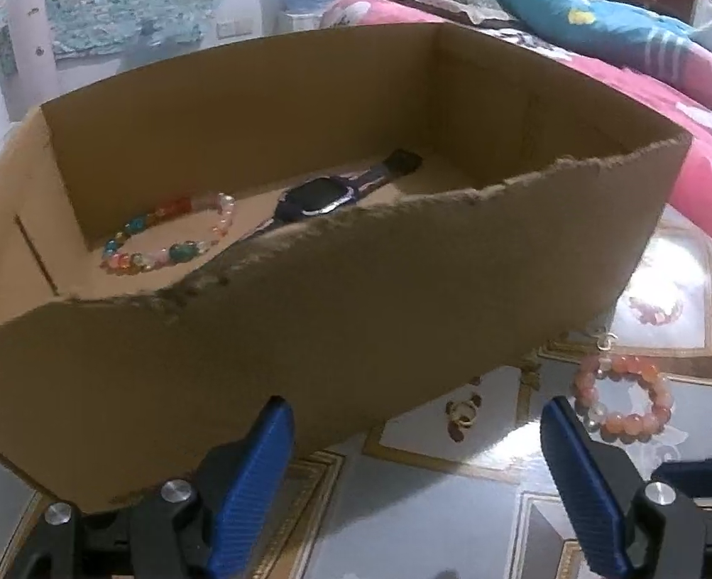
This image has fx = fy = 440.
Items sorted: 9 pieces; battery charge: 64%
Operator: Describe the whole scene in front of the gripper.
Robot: A cardboard box with a torn edge sits on a shiny, patterned surface, holding a beaded bracelet and a dark watch. Another beaded bracelet lies outside the box on the right, near one of the gripper's blue-padded fingers. Pink and blue bedding can be seen in the background.
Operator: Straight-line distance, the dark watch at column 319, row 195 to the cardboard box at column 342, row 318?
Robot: It's about 176 millimetres.
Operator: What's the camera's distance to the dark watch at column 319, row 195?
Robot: About 282 millimetres.
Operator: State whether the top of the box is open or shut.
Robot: Open
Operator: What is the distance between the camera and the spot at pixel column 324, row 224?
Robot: About 97 millimetres from the camera.
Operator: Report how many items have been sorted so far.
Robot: So far, 9 pieces have been sorted.
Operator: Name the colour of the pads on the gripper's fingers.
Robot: The pads on the gripper's fingers are blue.
